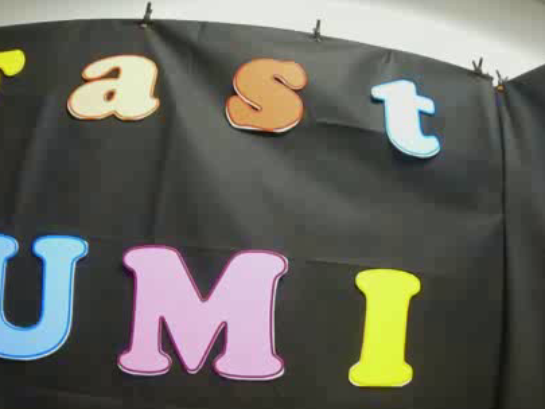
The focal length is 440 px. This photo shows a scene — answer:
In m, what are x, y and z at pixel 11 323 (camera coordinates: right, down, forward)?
(-0.596, 0.273, 0.809)

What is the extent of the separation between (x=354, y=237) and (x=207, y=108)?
538mm

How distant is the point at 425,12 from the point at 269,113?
4.011 ft

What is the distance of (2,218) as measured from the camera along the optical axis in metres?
0.88

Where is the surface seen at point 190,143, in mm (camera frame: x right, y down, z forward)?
(-203, -177, 1056)

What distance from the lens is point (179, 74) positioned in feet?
3.71

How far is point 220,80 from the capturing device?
3.800 feet

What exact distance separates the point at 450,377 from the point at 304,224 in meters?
0.58

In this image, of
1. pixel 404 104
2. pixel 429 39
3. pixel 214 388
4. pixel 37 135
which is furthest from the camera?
pixel 429 39

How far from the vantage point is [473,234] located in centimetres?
112.7

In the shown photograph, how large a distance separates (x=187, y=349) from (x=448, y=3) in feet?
7.13

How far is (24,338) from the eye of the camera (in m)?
0.81

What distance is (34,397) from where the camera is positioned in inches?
30.27

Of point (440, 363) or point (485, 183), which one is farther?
point (485, 183)

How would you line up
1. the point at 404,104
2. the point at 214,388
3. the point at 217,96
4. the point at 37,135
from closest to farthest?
the point at 214,388
the point at 37,135
the point at 217,96
the point at 404,104

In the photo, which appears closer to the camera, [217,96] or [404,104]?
[217,96]

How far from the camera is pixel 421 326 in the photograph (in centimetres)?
98.0

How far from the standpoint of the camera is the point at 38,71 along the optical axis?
1006 mm

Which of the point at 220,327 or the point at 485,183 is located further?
the point at 485,183

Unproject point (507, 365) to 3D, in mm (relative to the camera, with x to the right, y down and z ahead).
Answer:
(625, 460, 941)

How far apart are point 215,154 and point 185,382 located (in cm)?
61.5

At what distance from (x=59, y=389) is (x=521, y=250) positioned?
1274 millimetres

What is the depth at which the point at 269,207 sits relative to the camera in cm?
103.7
